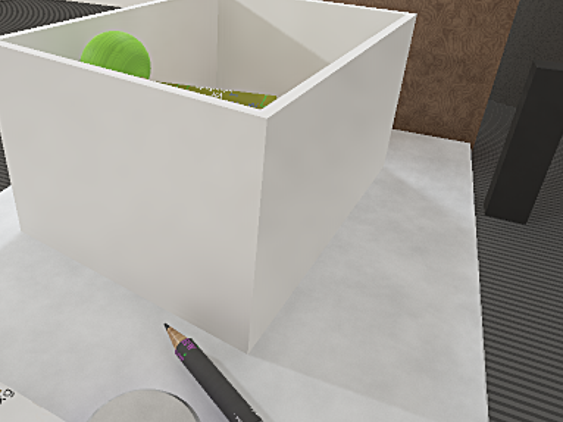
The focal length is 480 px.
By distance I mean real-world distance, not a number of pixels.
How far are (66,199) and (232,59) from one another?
39.5 centimetres

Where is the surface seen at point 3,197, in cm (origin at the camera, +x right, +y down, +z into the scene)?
(-35.1, -1.5, 57.2)

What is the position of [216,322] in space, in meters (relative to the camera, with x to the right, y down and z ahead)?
(-0.057, 0.096, 0.428)

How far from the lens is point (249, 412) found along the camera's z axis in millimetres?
365

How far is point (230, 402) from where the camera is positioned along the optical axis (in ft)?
1.214

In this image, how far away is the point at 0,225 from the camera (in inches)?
20.78

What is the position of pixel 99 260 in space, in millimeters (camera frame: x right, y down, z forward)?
(-183, 50, 473)

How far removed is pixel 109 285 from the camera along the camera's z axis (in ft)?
1.550

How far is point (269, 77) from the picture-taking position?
73.0 cm

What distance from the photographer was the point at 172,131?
346 millimetres

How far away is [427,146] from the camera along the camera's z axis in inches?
31.62

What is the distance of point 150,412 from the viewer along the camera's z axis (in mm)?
335

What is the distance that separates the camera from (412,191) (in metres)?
0.680
